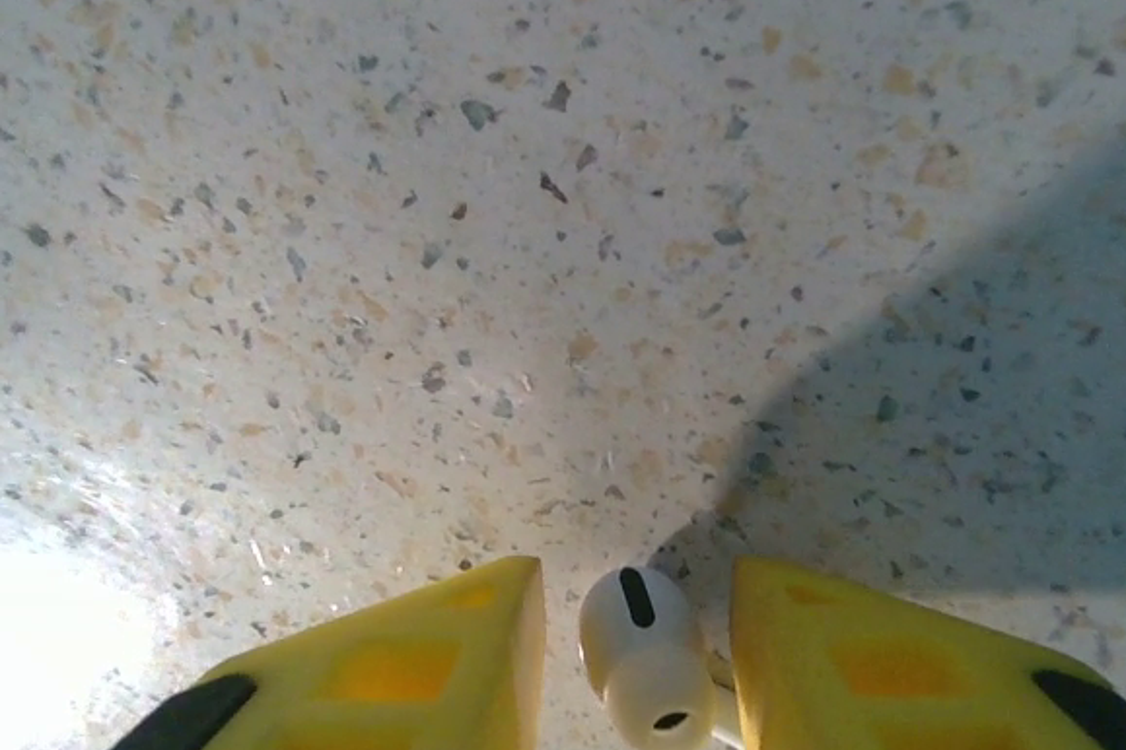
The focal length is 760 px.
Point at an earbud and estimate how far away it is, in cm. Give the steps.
Location: (642, 644)
Edges: (590, 683), (702, 645)
Size in the image = sqrt((702 - 590)**2 + (683 - 645)**2) = 118 px
Actual size ~ 1.4 cm
Distance = focal length * actual size / size in the image = 760 * 1.4 / 118 = 9.0 cm
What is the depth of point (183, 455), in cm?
11.2
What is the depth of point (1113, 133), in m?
0.073
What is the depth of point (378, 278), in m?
0.096
